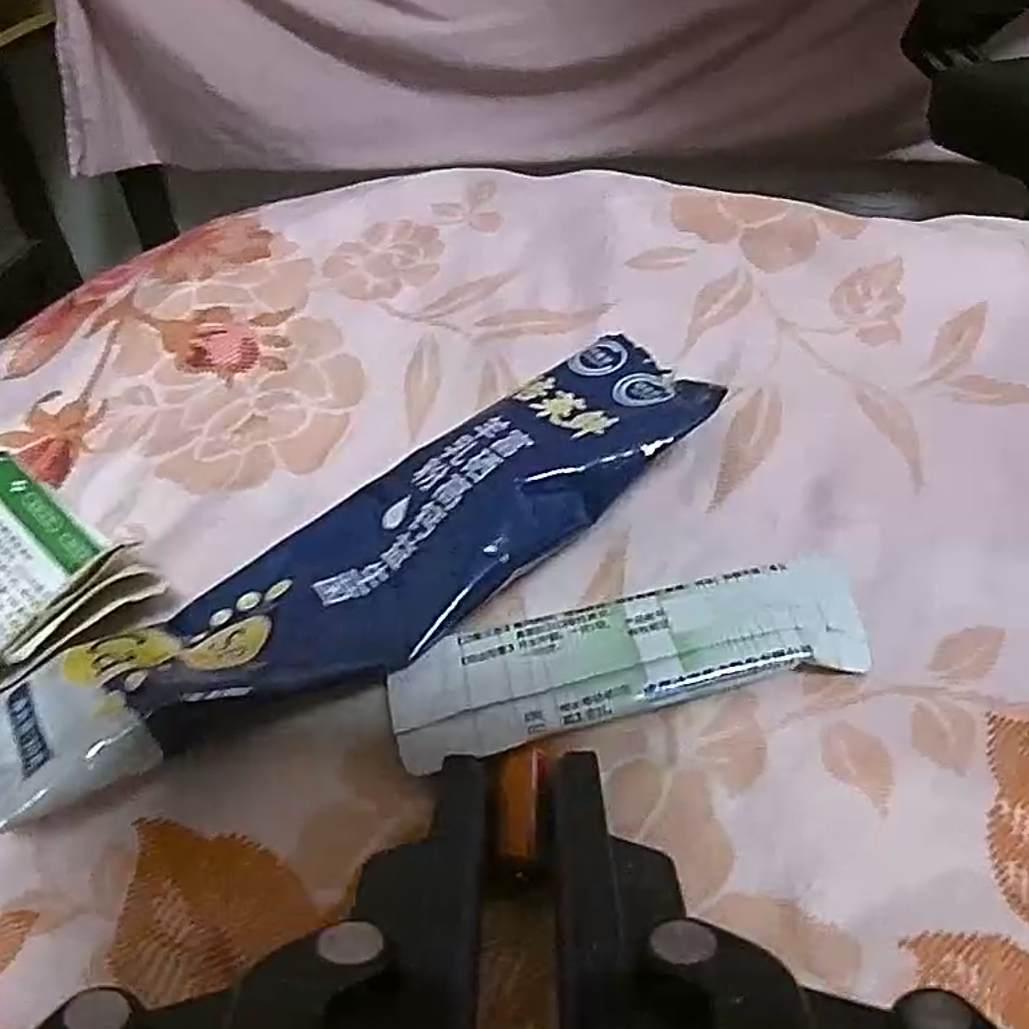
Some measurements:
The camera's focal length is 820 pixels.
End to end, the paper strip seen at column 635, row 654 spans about 79 mm.
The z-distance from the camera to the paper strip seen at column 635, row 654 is 128 mm.
